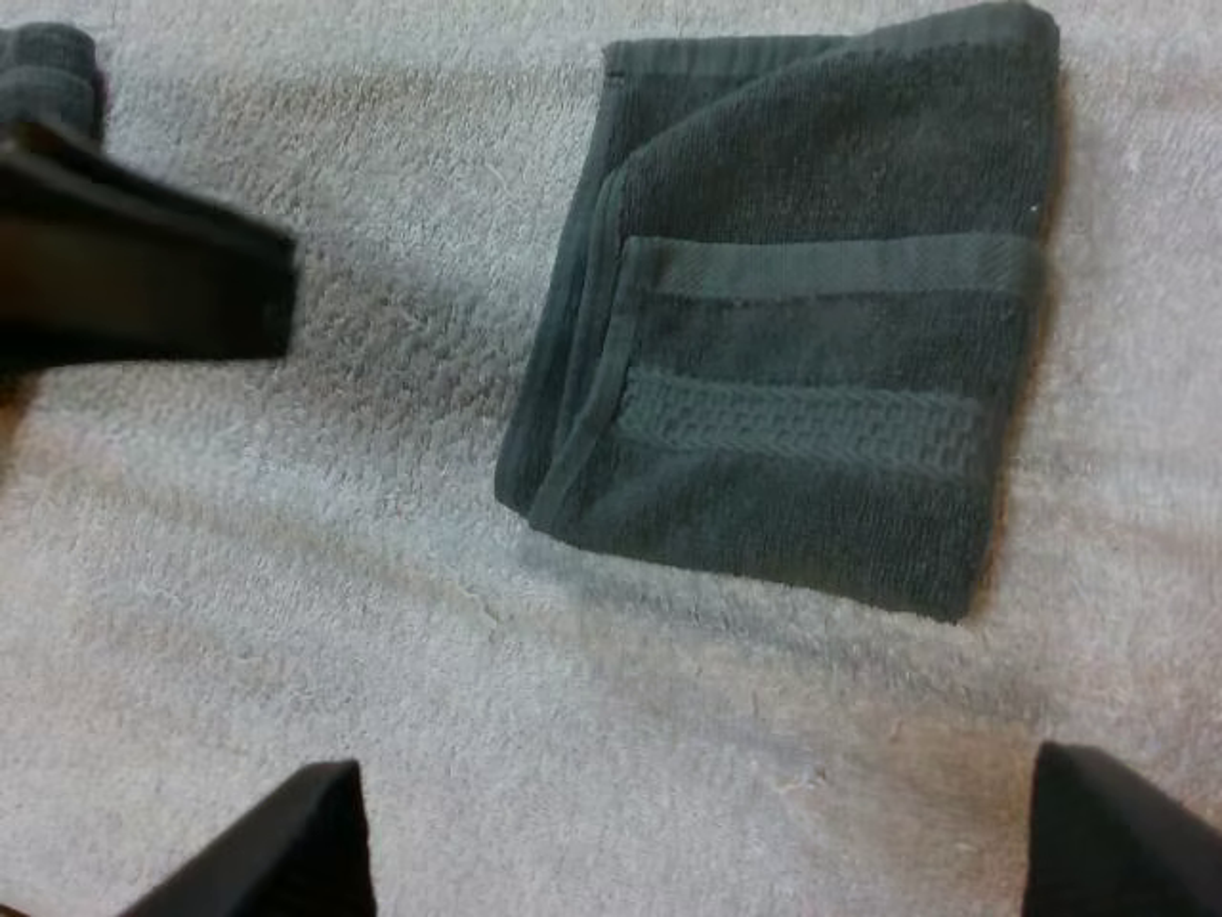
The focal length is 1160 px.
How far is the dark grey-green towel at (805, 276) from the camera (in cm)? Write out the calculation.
True span ≈ 12.8 cm
Edges: (565, 229), (1035, 321)
Apparent span = √((1035 − 565)² + (321 − 229)²) = 479 px
Depth = focal length × true span / apparent span = 1160 × 12.8 / 479 = 31.0 cm
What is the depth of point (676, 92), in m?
0.327
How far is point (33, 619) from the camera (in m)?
0.389
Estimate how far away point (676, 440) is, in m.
0.305
